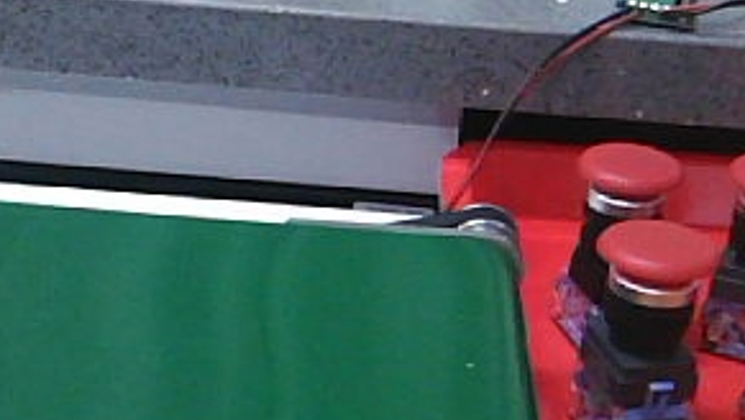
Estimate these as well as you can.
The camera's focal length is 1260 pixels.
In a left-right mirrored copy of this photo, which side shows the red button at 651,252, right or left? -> left
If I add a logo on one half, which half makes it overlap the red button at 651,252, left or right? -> right
